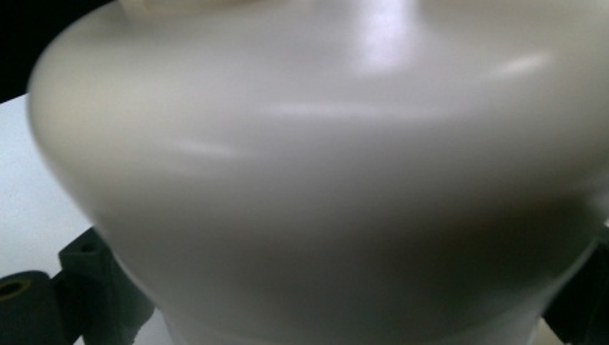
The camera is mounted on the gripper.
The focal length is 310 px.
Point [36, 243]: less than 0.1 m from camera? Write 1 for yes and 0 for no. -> 0
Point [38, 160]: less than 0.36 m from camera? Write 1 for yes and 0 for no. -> 1
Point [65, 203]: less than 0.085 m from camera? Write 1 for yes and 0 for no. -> 0
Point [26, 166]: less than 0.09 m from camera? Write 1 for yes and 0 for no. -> 0
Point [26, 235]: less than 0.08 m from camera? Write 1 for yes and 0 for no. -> 0
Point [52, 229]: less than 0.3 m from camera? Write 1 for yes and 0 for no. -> 1
